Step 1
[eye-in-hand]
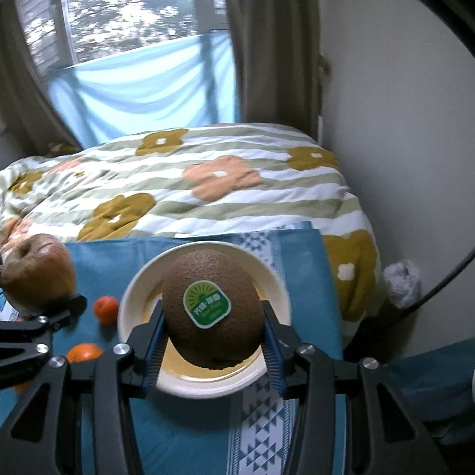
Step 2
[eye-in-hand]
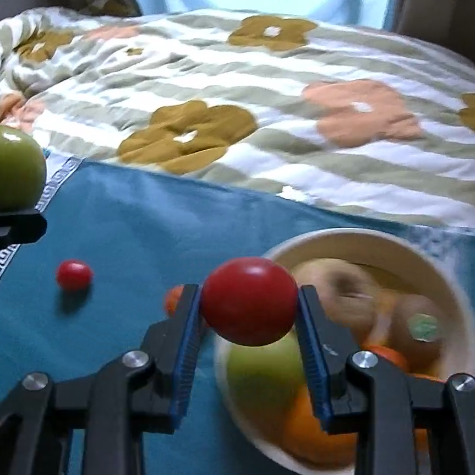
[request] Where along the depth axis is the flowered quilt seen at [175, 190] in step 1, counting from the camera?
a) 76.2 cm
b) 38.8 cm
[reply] a
